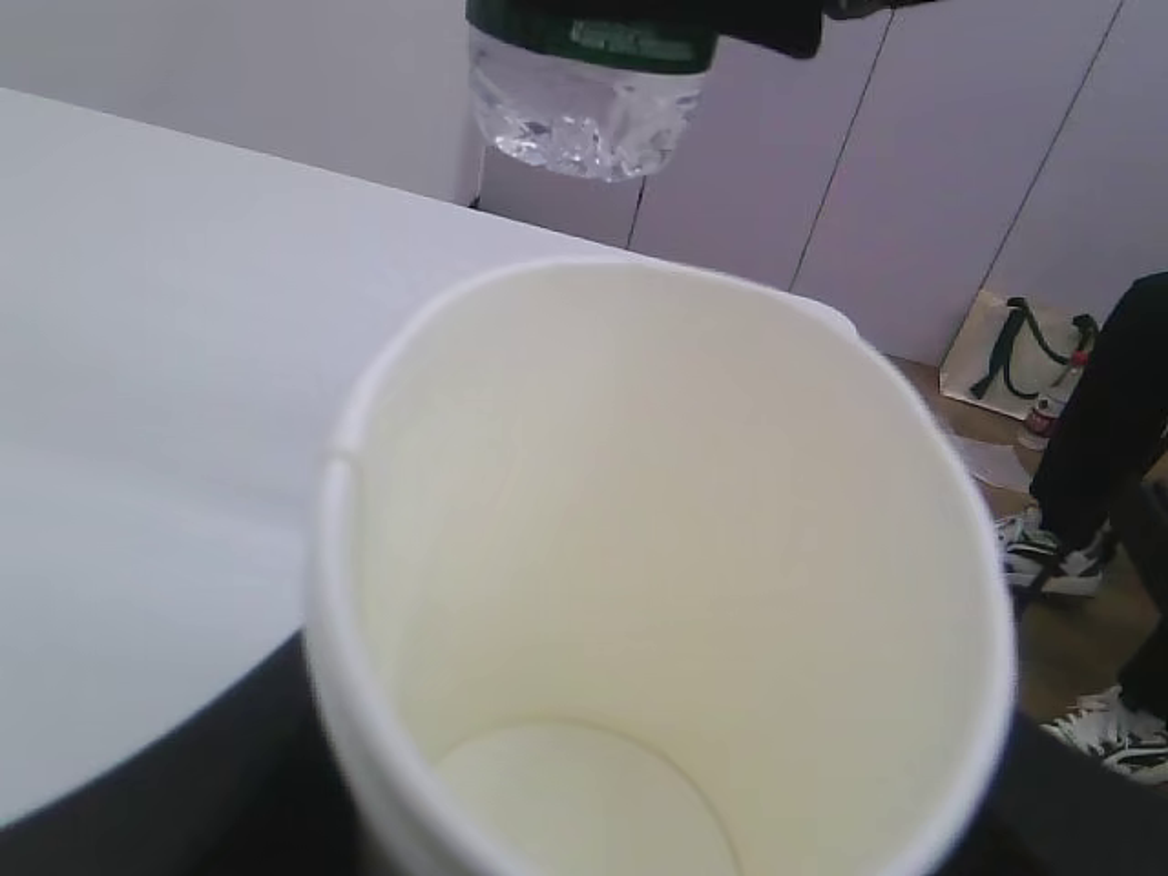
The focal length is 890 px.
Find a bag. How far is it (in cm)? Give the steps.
Position in the image: (1011, 347)
Opposite edges: (1000, 411), (1033, 305)
Span in pixels = sqrt((1033 - 1000)^2 + (411 - 305)^2) = 111 px
Real span ≈ 24.8 cm
Distance from the camera = focal length * real span / span in pixels = 890 * 24.8 / 111 = 198.8 cm
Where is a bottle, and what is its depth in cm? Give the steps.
Position in the image: (1028, 437)
Opposite edges: (1028, 446), (1075, 353)
Span in pixels = sqrt((1075 - 1028)^2 + (446 - 353)^2) = 104 px
Real span ≈ 23.0 cm
Distance from the camera = focal length * real span / span in pixels = 890 * 23.0 / 104 = 196.8 cm
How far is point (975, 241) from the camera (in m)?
1.984
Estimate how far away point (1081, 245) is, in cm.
196.1
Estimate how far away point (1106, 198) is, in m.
1.901
